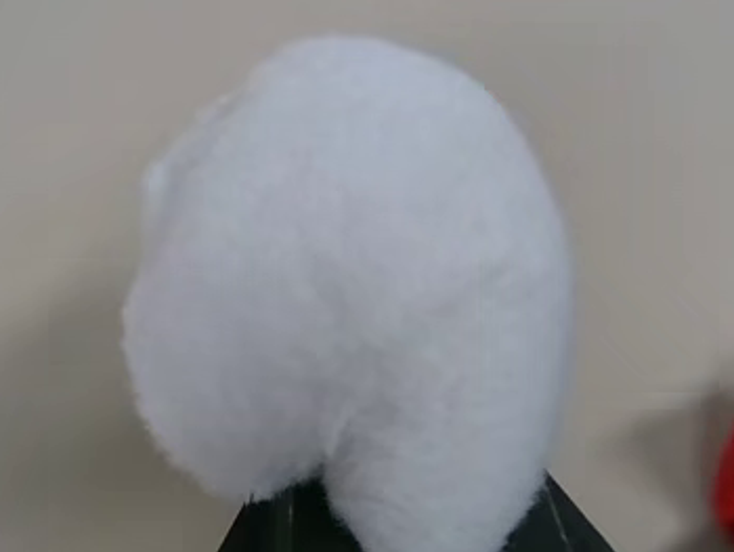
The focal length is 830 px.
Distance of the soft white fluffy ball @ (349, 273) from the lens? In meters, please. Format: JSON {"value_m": 0.063}
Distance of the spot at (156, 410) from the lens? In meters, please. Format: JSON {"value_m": 0.068}
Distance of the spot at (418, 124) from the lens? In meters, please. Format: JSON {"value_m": 0.068}
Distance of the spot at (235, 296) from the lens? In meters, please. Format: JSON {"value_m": 0.065}
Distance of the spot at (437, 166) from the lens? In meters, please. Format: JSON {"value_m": 0.067}
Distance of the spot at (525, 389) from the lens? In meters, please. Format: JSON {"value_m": 0.066}
